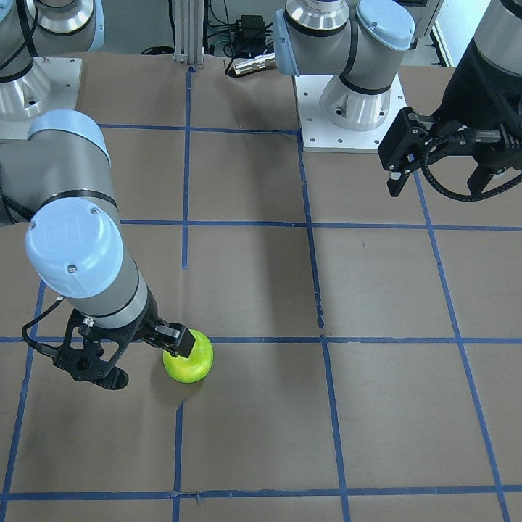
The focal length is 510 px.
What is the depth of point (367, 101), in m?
1.047
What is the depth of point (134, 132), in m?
1.080
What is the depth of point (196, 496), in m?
0.732
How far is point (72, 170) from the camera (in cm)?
47.1
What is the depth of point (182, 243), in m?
0.947
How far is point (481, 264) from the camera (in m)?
0.952
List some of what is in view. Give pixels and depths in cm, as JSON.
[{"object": "silver metal cylinder", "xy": [258, 62], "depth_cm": 118.1}, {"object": "aluminium frame post", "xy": [188, 14], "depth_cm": 109.0}]
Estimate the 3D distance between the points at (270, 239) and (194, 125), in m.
0.328
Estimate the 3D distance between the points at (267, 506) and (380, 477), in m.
0.178
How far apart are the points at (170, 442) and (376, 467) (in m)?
0.317
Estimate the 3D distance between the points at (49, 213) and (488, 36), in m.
0.378
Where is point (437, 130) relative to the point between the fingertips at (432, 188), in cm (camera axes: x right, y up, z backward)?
-3.2, 4.1, 8.9
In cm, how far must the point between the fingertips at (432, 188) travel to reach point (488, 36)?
19.0
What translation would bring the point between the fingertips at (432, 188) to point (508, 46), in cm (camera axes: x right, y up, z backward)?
-1.4, 8.1, 17.3
